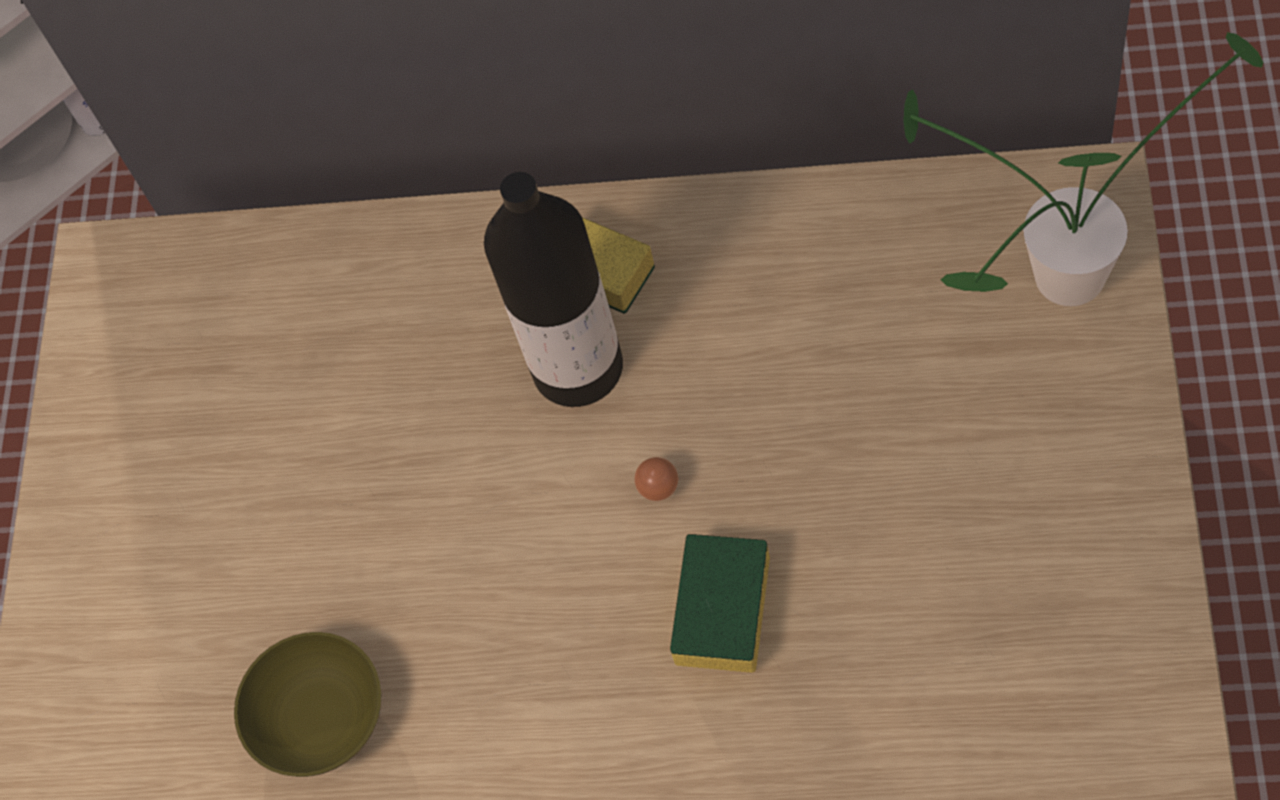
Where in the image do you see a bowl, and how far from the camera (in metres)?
(307, 704), 1.805 metres

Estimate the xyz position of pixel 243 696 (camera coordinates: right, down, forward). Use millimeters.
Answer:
(-347, 260, 1785)

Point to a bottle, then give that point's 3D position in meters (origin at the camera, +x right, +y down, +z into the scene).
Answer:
(553, 293), at (-0.073, -0.090, 1.724)

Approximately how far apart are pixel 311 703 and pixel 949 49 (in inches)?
37.12

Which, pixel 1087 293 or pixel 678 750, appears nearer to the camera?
pixel 678 750

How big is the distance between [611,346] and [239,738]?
47.9cm

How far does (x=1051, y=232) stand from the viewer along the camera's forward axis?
183.5cm

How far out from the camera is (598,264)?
193.1cm

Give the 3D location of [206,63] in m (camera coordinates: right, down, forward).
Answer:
(-0.456, -0.354, 2.146)

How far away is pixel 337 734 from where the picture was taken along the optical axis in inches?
70.40

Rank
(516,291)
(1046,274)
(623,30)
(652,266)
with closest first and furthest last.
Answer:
(516,291) < (1046,274) < (652,266) < (623,30)

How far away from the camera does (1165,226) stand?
2818mm

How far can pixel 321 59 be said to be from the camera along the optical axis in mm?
2141

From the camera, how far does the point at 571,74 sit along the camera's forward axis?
2.17 metres

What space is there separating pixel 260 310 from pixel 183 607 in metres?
0.31

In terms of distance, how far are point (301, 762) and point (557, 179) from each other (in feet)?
2.73

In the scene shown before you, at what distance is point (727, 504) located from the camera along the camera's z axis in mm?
1845

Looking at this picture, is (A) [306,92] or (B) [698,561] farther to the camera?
(A) [306,92]

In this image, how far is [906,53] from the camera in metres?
2.14
